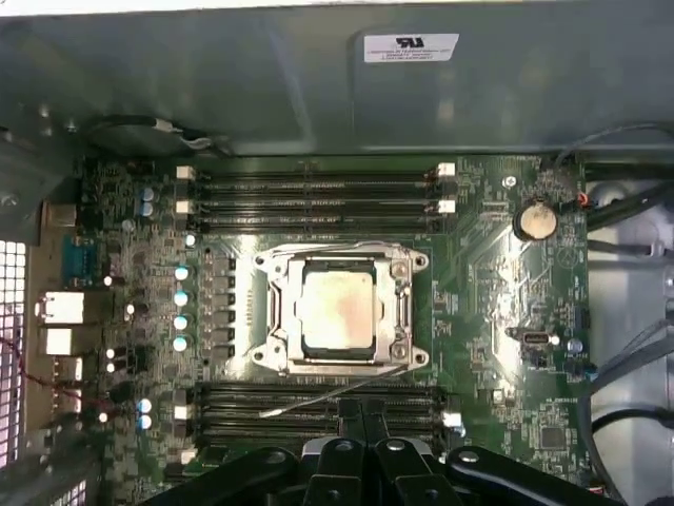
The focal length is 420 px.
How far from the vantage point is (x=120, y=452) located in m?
0.247

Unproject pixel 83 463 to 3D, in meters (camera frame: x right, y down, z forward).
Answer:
(-0.142, 0.117, 0.235)

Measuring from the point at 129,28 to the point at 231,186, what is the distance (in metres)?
0.123

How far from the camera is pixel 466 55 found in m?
0.143

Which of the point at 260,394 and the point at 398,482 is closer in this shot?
the point at 398,482

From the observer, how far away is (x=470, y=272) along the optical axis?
0.241 meters

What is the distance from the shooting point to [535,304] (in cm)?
23.9

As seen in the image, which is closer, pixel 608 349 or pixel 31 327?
pixel 31 327

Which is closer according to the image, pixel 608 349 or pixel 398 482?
pixel 398 482

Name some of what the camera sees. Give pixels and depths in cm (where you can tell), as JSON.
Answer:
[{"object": "thin wire-like lever", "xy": [317, 399]}, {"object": "cpu cover", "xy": [339, 256], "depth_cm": 24.2}]

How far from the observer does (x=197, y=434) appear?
0.784 feet

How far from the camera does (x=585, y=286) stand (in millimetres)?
238

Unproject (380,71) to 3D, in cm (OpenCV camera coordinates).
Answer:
(1.7, -6.9, 15.5)

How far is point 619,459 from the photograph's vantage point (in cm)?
24.4

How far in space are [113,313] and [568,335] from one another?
0.268 m

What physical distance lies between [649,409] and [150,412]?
0.965ft

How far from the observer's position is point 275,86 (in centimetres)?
17.0

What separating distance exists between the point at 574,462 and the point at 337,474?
201 millimetres
